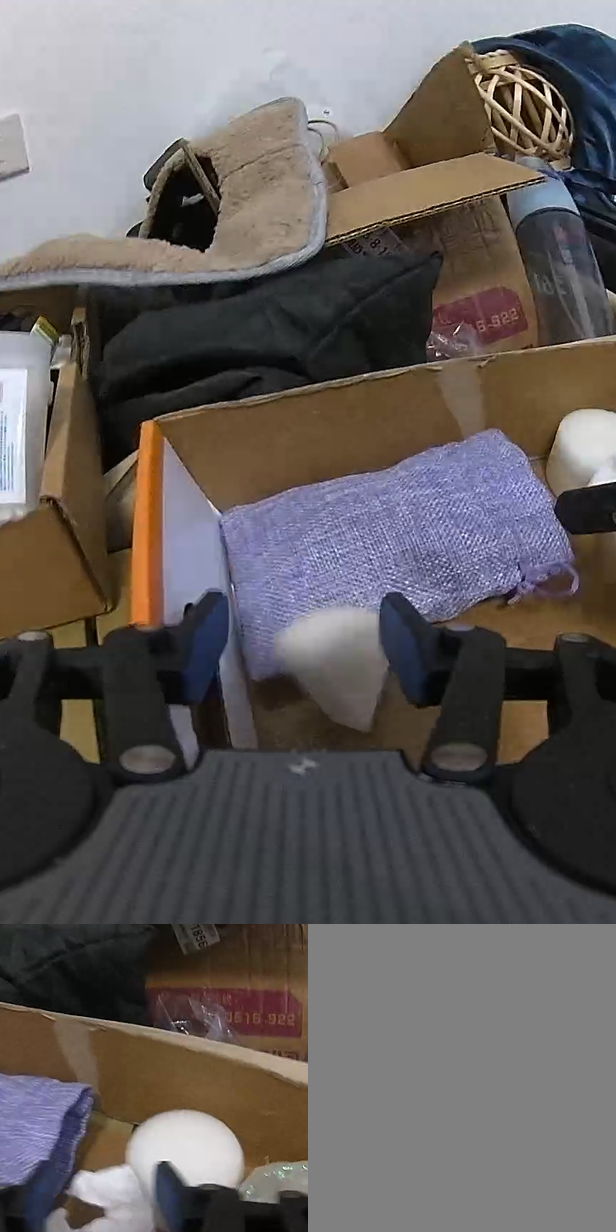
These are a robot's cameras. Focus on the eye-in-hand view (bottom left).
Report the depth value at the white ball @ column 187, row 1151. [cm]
17.4 centimeters, roughly.

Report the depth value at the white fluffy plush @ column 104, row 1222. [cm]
13.0 centimeters, roughly.

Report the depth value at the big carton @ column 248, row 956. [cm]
34.1 centimeters, roughly.

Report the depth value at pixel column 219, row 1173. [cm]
16.7 centimeters, roughly.

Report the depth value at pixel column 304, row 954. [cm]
32.6 centimeters, roughly.

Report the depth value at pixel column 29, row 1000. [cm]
25.2 centimeters, roughly.

